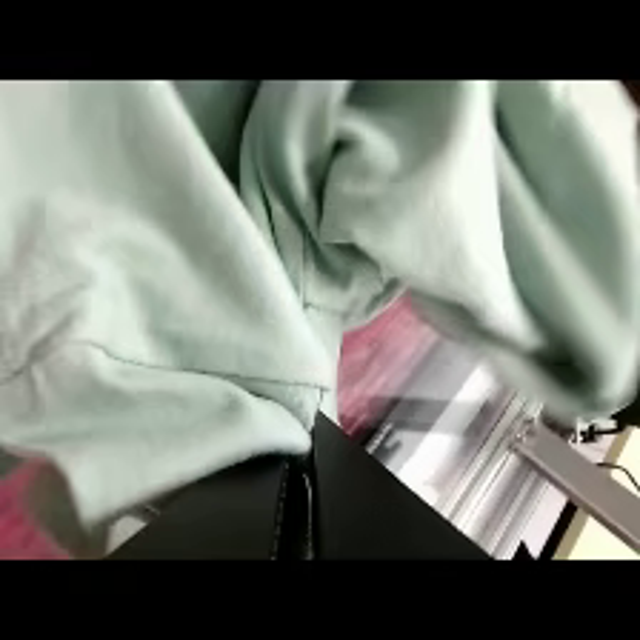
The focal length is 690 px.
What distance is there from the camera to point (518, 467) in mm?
603

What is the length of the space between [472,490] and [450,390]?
122mm

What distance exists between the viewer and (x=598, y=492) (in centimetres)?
51.4

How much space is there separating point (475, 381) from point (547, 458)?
0.106m

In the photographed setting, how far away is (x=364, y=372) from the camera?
1.260 ft

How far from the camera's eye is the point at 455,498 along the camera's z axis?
1.771 feet

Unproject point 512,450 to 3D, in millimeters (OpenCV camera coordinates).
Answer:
(178, 99, 571)

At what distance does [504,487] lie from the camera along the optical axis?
0.597 metres

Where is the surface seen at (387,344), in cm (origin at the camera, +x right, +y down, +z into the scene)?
(5.1, 0.8, 39.2)

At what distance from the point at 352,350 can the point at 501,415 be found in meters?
0.242

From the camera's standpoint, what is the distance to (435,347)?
0.438 metres

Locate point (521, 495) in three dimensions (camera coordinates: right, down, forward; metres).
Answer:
(0.204, 0.151, 0.628)

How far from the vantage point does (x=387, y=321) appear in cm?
38.5

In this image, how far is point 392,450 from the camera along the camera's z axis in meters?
0.432

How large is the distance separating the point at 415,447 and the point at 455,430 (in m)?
0.056

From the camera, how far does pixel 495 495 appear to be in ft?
1.929

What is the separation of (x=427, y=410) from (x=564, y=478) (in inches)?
6.07

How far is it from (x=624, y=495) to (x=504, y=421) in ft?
0.340
